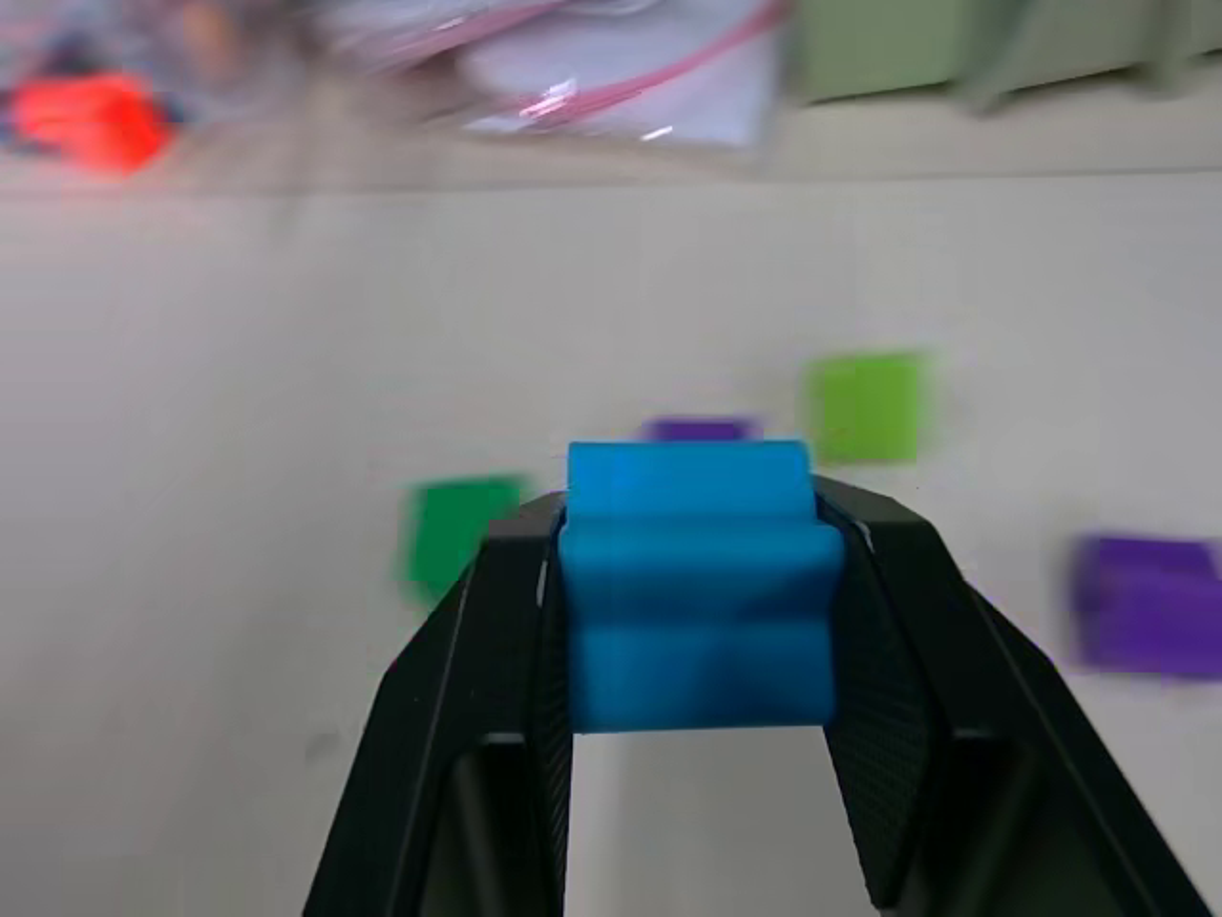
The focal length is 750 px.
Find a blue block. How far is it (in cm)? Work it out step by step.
Location: (701, 583)
Edge pixels: (700, 441), (706, 727)
Size in the image = sqrt((706 - 700)^2 + (727 - 441)^2) = 286 px
Physical size: about 3.0 cm
Distance from the camera = focal length * physical size / size in the image = 750 * 3.0 / 286 = 7.9 cm
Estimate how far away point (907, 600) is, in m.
0.07
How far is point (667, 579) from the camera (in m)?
0.07
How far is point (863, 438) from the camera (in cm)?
21.5
